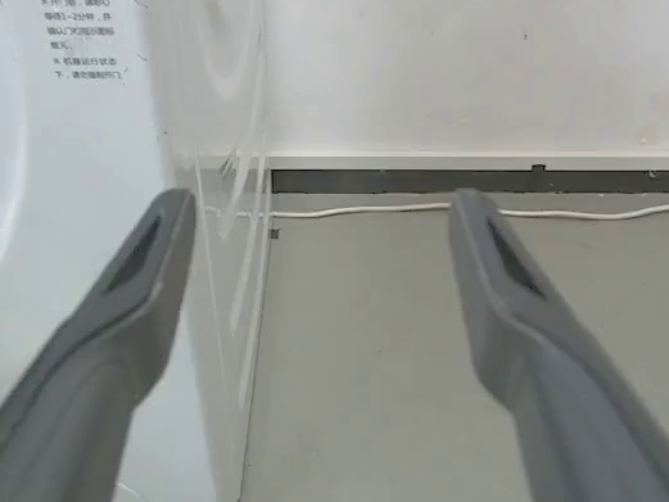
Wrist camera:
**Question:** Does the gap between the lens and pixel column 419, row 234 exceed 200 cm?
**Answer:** no

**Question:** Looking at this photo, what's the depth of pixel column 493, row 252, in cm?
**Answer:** 9.7 cm

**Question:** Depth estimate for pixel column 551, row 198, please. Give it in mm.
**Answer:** 952 mm

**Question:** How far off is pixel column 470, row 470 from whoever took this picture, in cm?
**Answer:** 64.4 cm

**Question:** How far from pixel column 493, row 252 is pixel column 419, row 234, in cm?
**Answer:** 81.5 cm

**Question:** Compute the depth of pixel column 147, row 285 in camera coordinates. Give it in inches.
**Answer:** 3.5 in

